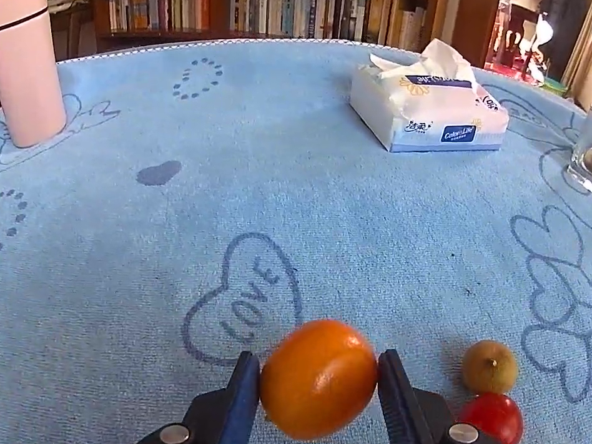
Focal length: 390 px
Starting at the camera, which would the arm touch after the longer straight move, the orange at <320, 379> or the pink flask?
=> the pink flask
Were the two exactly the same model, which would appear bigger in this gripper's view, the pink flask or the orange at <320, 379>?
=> the orange
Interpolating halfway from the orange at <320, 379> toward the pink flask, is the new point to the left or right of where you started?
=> left
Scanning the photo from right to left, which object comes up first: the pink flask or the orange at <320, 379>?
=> the orange
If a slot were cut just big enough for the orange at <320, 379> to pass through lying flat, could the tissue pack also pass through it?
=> no
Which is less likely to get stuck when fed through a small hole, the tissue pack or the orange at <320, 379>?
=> the orange
